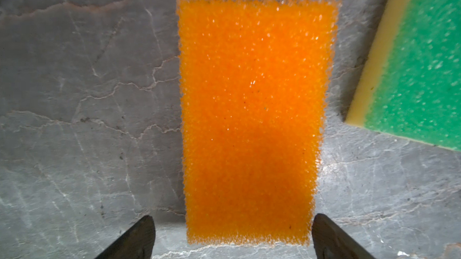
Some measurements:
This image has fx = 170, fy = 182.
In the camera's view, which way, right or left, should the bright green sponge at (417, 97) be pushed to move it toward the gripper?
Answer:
left
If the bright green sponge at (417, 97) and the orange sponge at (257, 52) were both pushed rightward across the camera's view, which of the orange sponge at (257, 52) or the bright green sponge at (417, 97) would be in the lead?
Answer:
the bright green sponge
